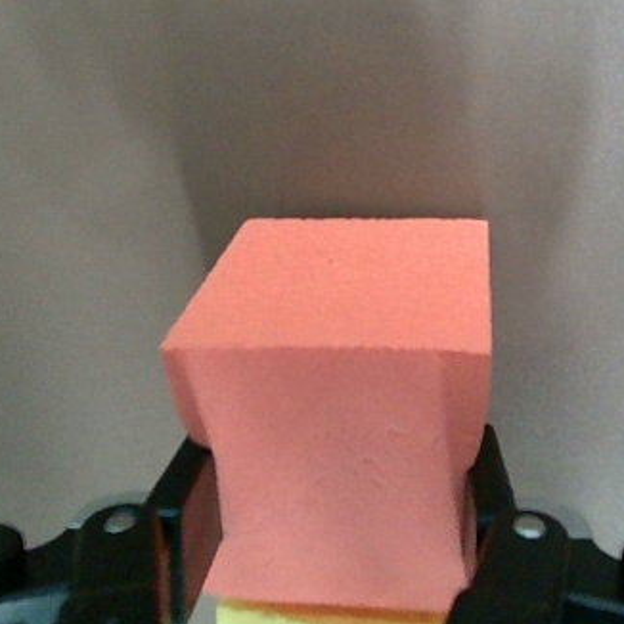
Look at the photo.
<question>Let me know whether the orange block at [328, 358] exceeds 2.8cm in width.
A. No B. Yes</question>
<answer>B.</answer>
